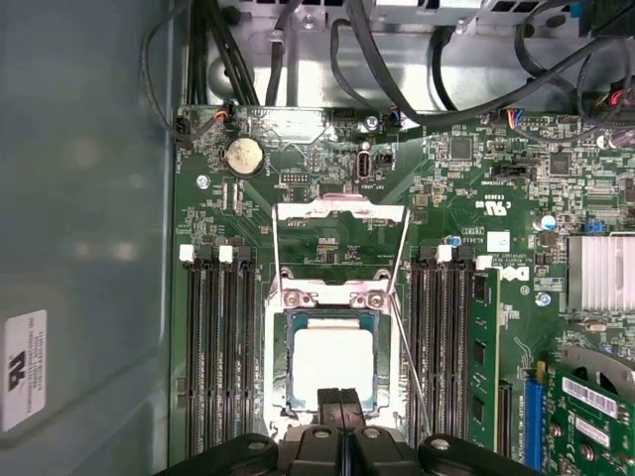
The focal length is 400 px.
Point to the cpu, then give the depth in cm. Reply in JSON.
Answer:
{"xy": [331, 365], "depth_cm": 21.2}

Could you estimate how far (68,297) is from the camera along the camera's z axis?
0.13 meters

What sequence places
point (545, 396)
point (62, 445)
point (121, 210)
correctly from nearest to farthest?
1. point (62, 445)
2. point (121, 210)
3. point (545, 396)

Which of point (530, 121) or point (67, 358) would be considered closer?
point (67, 358)

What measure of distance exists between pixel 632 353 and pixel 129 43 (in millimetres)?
309

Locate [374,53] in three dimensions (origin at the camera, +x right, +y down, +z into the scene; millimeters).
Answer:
(25, -79, 164)

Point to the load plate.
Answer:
(338, 210)

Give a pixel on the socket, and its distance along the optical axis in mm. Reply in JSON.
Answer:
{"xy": [327, 295], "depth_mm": 216}

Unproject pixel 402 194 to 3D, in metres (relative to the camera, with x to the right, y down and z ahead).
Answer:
(0.049, -0.027, 0.223)

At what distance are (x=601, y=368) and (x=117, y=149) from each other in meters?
0.23

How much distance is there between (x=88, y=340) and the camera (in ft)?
0.47

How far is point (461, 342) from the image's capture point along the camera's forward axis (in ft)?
0.71

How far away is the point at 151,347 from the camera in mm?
200

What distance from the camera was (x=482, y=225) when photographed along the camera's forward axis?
224mm

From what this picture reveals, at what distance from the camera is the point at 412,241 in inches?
8.77

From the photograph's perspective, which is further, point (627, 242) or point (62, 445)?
point (627, 242)

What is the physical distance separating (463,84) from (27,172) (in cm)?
22.8

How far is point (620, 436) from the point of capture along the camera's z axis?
161 mm

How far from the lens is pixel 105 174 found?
0.498 feet

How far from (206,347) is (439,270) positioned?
0.14m

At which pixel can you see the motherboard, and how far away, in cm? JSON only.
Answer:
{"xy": [465, 178], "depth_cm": 22.4}
